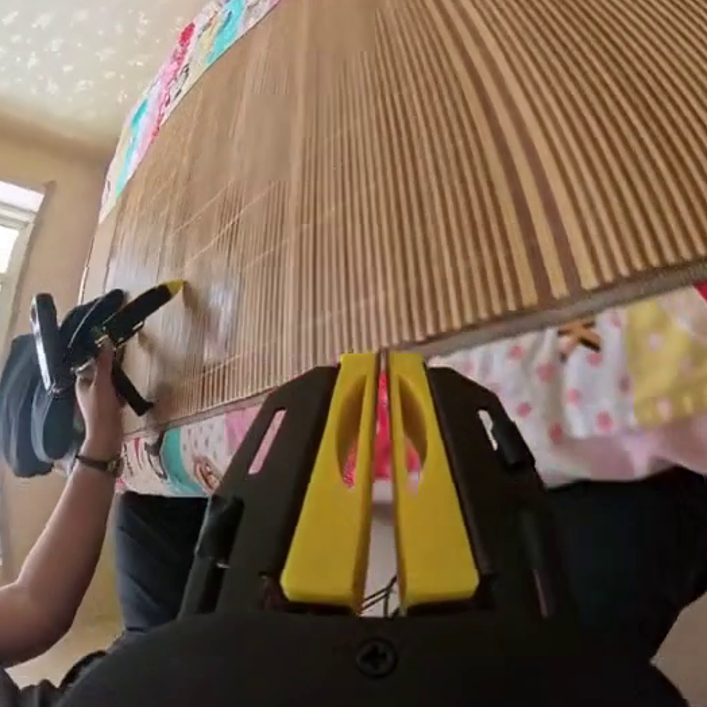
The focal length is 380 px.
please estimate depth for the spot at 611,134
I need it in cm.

15.0

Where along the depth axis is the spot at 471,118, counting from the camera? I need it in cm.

21.6

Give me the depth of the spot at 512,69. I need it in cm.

19.5

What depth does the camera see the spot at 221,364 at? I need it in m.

0.352

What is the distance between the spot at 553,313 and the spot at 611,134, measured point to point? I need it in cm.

10.6

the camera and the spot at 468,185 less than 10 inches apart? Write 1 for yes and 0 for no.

1

